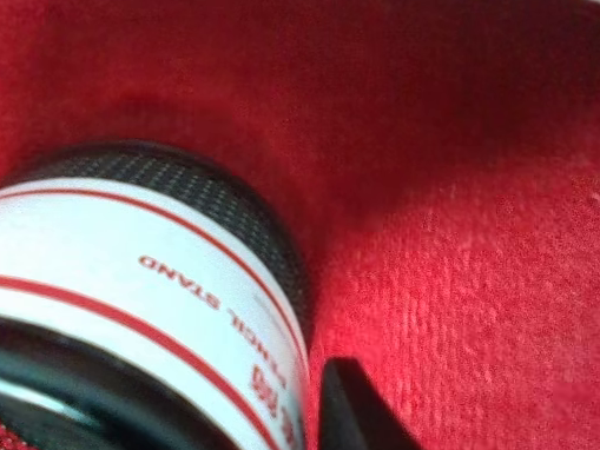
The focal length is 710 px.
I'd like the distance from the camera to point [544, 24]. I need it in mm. 157
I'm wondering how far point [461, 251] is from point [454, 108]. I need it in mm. 33
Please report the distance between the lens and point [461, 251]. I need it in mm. 171
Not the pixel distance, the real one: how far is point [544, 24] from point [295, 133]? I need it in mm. 58
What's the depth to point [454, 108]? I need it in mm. 162
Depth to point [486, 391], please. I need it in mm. 181
